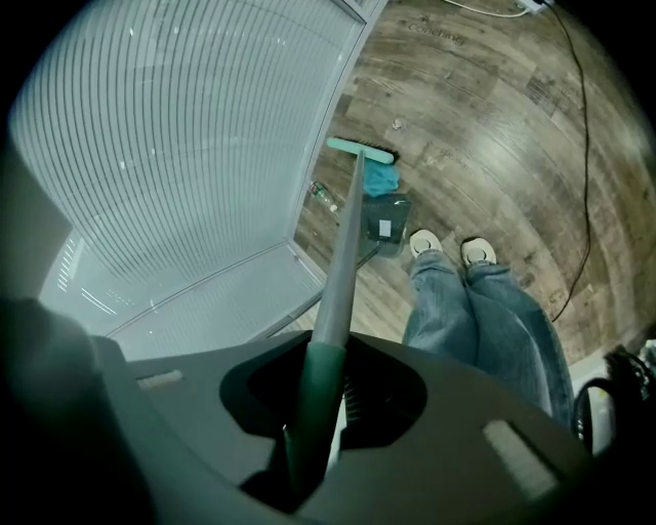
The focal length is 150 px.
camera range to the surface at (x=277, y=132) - 49.1 cm.
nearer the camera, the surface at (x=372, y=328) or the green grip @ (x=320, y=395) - The green grip @ (x=320, y=395).
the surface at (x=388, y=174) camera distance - 49.3 cm.
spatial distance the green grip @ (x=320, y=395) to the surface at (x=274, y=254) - 101.8 cm.
